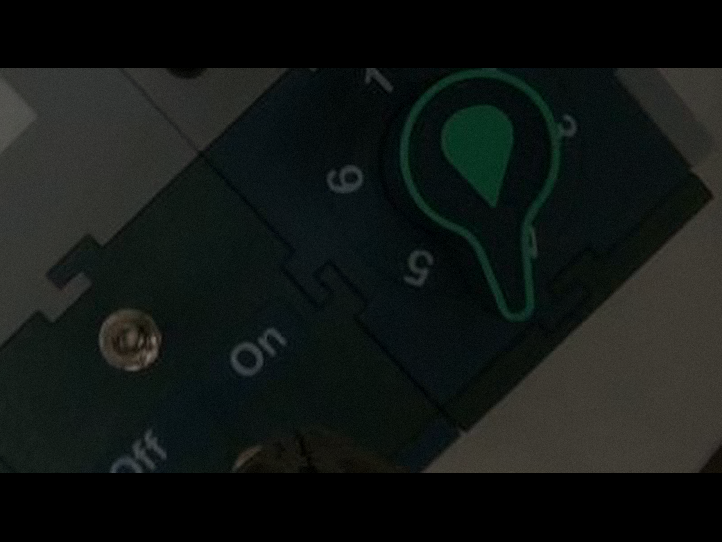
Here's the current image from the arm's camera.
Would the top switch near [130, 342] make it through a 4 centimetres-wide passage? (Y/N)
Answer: Y
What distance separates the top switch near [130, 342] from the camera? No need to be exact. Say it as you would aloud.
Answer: twenty-two centimetres
